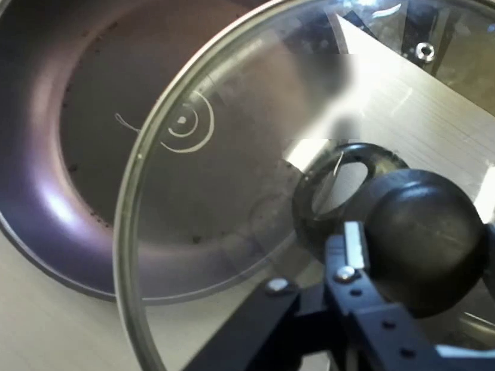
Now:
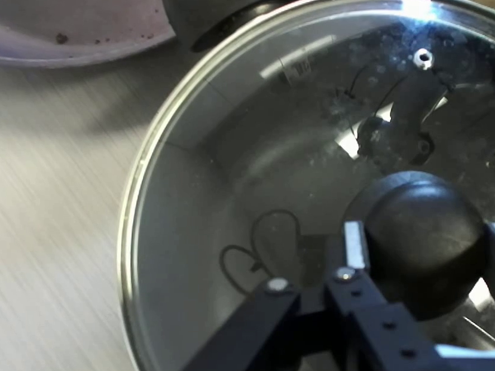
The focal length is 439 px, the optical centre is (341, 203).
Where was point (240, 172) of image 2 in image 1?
hidden
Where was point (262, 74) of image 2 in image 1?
hidden
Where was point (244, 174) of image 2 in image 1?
hidden
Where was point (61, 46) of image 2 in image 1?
[201, 247]
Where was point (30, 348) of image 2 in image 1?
out of view
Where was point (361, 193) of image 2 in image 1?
moved
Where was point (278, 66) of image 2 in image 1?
hidden
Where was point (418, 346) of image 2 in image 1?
on the gripper
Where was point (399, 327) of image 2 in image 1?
on the gripper
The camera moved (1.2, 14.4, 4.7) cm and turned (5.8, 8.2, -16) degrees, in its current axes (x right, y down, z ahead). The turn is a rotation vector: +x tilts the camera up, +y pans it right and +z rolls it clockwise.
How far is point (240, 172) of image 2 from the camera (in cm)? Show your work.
Same point in image 1: hidden, so can't triangulate
Depth by eye ≈ 21.6 cm
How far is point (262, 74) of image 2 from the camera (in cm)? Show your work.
Same point in image 1: hidden, so can't triangulate
Depth by eye ≈ 21.3 cm
